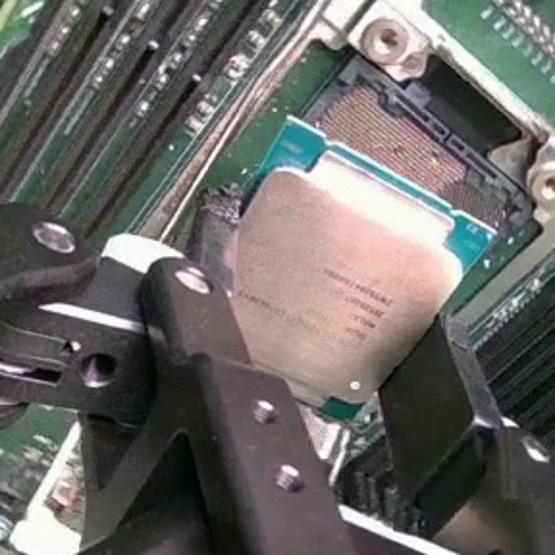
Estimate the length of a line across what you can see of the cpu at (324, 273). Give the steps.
Actual span ≈ 4.4 cm
Endpoints: (232, 221), (424, 331)
Span in pixels = √((424 - 232)² + (331 - 221)²) = 221 px
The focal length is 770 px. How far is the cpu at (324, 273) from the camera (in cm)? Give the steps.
Distance = focal length × actual span / span in pixels = 770 × 4.4 / 221 = 15.3 cm
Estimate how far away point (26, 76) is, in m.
0.148
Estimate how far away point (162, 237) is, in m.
0.169
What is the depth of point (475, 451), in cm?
12.3
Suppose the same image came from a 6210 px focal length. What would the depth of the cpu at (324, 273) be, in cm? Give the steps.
Distance = focal length × actual span / span in pixels = 6210 × 4.4 / 221 = 123.6 cm
